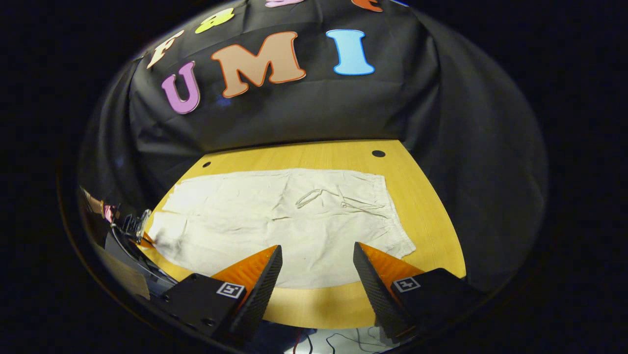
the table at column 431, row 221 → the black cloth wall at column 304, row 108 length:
0.63 m.
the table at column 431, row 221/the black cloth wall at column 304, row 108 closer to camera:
The table.
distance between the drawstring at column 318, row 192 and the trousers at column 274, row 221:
0.16 m.
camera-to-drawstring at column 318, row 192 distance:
0.46 m.
